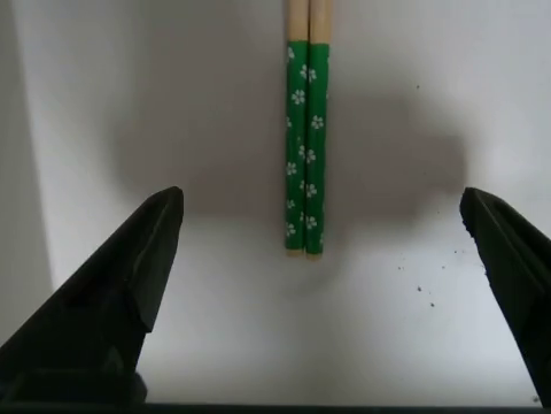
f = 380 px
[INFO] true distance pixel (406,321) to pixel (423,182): 6.3 centimeters.
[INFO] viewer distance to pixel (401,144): 14.0 centimeters.
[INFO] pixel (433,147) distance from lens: 13.9 centimeters.
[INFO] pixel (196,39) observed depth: 13.3 centimeters.
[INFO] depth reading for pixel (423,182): 14.4 centimeters.
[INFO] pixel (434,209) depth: 14.6 centimeters.
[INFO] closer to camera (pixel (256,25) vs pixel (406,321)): Pixel (256,25).
